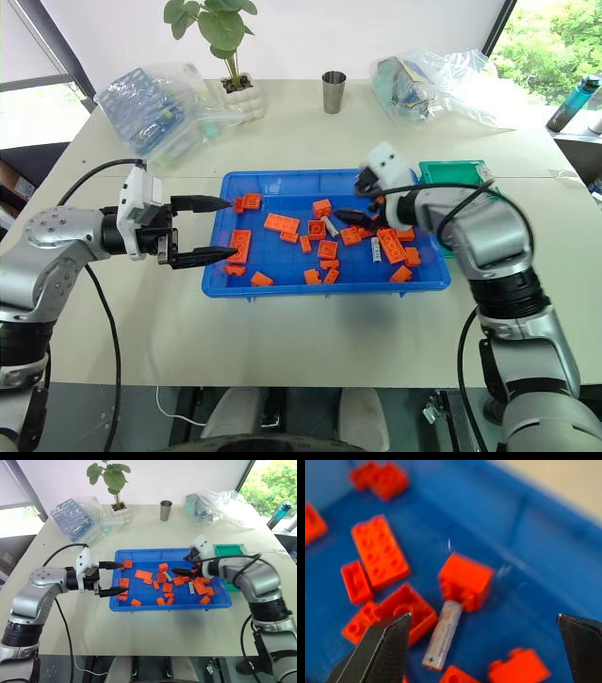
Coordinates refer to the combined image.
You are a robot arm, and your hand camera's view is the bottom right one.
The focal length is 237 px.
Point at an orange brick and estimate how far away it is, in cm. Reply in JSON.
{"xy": [464, 580], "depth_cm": 15.4}
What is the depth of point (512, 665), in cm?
13.8
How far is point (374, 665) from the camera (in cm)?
6.4
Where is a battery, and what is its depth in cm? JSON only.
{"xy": [442, 634], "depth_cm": 15.6}
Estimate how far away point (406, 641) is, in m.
0.10
